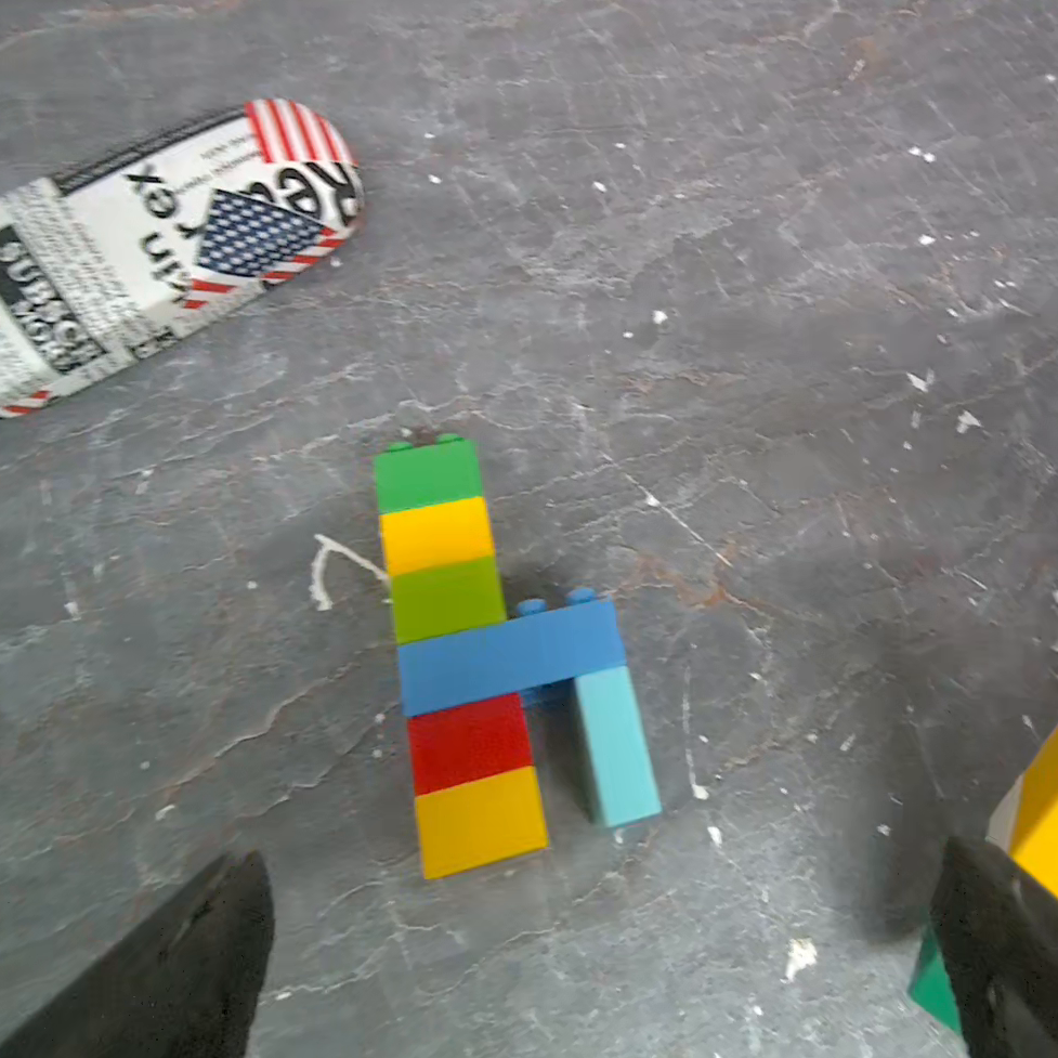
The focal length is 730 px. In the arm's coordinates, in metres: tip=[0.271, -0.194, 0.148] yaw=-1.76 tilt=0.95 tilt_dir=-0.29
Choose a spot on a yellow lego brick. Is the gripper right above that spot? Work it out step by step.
Yellow lego brick: at (481, 820)
Going straight down, the gripper lands at: (544, 893)
Gap right in the picture ≈ -0.018 m
Gap up in the picture ≈ 0.017 m
Picture right, in the arm's axes = (cos(yaw), sin(yaw)) = (cos(-1.76), sin(-1.76)) = (-0.188, -0.982)
Picture up, in the arm's axes = (-sin(yaw), cos(yaw)) = (0.982, -0.188)
Move = gap right × picture right + gap up × picture up = -0.018 × (-0.188, -0.982) + 0.017 × (0.982, -0.188) = (0.020, 0.014) m
Target = tip + move = (0.271, -0.194) + (0.020, 0.014) = (0.291, -0.180) m
Distance to move = √(0.020² + 0.014²) = 0.024 m
Lined up (within 0.02 m)? 0.024 ≥ 0.02, so no
